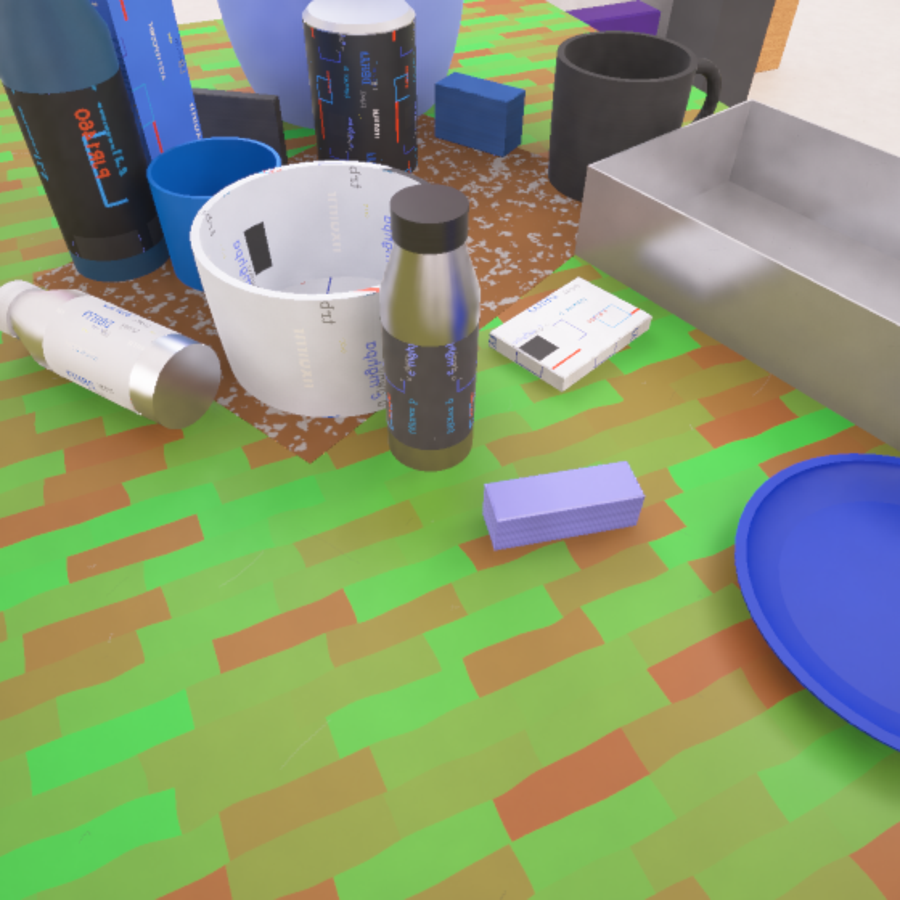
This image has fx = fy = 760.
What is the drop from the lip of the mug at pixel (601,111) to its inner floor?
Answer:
85 millimeters.
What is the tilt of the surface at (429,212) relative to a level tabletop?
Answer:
0°.
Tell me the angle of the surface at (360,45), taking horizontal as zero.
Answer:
90°.
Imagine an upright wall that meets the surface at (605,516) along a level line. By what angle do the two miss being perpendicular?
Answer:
90°.
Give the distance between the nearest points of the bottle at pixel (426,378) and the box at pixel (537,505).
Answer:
32 millimeters.
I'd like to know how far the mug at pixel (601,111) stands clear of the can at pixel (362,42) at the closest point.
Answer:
95 millimeters.
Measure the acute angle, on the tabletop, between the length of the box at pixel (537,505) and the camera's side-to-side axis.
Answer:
13°.
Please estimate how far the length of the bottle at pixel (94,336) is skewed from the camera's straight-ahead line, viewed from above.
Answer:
61°.
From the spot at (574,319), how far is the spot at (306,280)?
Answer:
164 millimeters.
